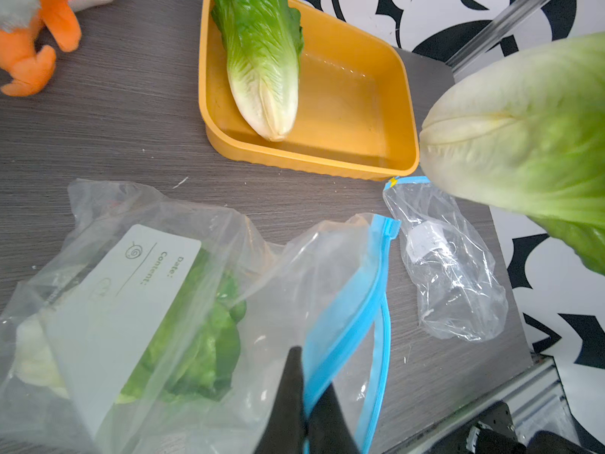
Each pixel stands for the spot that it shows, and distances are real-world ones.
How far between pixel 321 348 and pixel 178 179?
0.998ft

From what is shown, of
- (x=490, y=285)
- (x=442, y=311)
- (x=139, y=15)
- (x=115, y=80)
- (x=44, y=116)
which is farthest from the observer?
(x=490, y=285)

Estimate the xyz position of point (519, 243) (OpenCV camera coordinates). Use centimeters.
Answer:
(52.6, 3.8, 61.9)

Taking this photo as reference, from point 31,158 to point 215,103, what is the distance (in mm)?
209

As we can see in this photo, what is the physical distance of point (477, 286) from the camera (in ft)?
1.559

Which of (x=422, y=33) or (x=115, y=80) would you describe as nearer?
(x=115, y=80)

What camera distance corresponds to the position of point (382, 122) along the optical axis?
0.476 meters

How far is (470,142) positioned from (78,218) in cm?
36.4

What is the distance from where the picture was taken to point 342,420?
0.065 meters

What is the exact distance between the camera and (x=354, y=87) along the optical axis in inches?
18.83

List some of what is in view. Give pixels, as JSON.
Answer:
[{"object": "zipper bag", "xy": [284, 275]}]

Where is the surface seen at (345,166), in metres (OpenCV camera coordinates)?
(0.063, -0.082, 0.363)

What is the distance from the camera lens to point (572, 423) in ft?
1.841

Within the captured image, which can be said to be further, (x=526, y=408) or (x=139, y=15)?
(x=526, y=408)

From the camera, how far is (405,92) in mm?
436

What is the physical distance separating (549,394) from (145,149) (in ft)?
2.832

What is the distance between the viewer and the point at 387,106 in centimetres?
47.0

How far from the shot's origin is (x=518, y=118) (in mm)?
148
